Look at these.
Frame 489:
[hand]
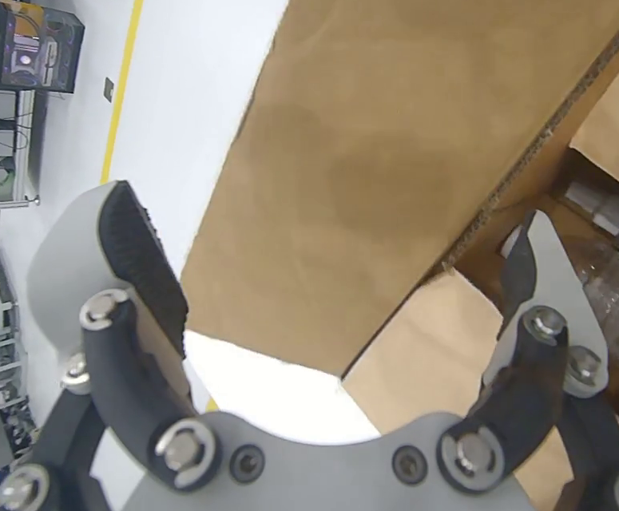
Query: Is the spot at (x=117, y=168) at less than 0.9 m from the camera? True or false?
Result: False
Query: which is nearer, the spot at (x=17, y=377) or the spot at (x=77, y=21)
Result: The spot at (x=77, y=21)
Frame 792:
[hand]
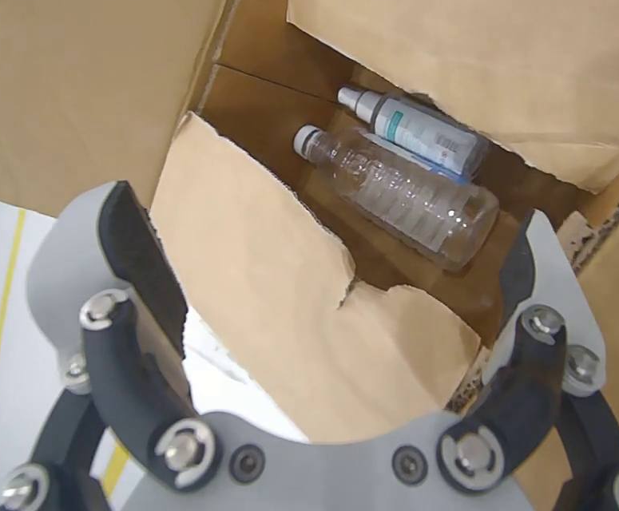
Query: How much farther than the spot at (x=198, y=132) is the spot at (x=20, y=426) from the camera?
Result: 2.36 m
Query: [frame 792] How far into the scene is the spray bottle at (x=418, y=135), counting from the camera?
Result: 0.28 m
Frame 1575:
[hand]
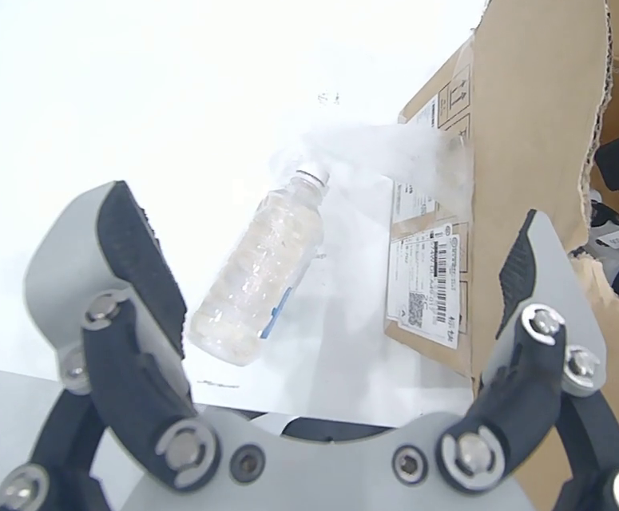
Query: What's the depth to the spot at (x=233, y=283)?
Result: 0.33 m
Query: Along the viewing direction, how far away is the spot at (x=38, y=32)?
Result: 0.34 m
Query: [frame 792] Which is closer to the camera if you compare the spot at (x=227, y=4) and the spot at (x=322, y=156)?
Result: The spot at (x=227, y=4)
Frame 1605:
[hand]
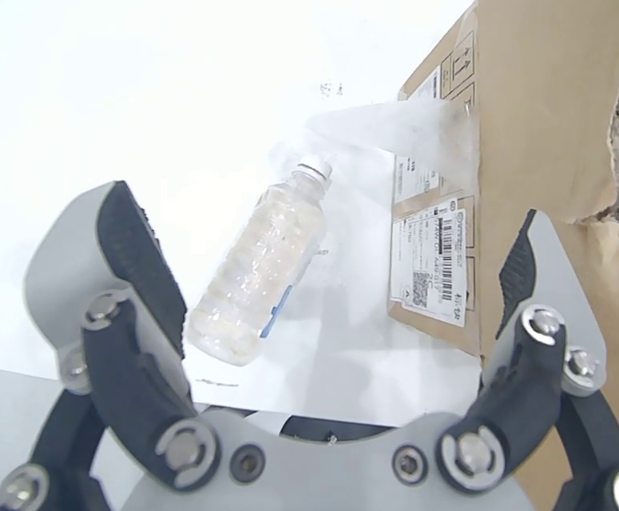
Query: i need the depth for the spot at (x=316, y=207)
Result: 0.33 m
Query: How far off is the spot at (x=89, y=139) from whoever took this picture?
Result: 0.34 m
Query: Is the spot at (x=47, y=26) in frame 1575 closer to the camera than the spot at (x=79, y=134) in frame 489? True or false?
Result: True
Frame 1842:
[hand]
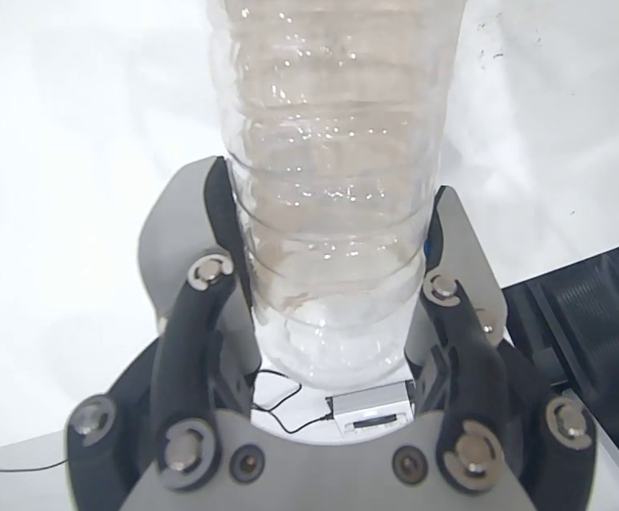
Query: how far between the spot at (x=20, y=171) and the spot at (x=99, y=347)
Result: 0.10 m
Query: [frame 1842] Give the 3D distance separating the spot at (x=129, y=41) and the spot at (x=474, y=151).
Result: 0.14 m
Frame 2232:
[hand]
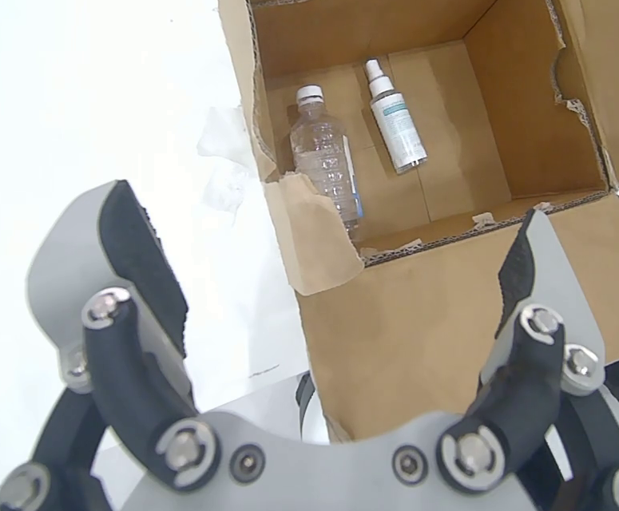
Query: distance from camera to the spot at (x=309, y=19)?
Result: 0.32 m
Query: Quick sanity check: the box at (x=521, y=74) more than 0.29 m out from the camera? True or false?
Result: True
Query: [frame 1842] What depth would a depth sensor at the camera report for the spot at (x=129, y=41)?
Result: 0.13 m
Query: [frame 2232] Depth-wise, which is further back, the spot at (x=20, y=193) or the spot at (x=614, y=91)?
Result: The spot at (x=20, y=193)
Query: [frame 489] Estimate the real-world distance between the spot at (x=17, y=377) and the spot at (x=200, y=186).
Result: 3.89 m
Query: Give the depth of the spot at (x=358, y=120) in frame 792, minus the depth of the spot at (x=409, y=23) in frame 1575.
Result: -0.05 m
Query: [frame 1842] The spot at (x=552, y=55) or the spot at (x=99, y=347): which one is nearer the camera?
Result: The spot at (x=552, y=55)
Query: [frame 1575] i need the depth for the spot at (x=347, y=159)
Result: 0.39 m
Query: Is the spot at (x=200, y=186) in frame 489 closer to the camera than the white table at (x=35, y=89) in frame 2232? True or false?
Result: False
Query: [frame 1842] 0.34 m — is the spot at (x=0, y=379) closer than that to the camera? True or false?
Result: True
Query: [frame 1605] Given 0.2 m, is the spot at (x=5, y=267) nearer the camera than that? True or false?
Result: False
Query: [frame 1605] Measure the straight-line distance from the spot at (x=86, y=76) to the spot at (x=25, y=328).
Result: 0.23 m
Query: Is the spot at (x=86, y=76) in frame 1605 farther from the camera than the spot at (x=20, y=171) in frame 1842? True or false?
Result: True
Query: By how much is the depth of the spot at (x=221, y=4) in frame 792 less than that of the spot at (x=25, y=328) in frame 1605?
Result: 0.11 m
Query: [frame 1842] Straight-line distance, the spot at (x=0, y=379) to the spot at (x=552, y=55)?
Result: 0.33 m
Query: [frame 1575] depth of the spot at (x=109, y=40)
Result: 0.35 m
